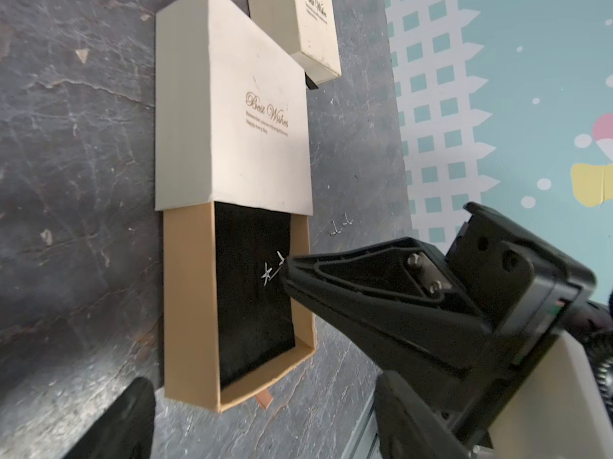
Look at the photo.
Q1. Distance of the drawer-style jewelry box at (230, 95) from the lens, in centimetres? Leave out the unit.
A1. 14.2

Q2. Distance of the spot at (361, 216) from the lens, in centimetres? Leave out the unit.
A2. 40.9

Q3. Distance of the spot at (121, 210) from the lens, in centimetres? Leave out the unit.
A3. 12.7

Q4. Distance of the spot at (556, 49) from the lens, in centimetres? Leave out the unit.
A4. 61.5

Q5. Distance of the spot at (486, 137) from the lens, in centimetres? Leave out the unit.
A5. 67.5

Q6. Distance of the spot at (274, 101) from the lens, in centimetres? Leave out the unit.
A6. 17.6

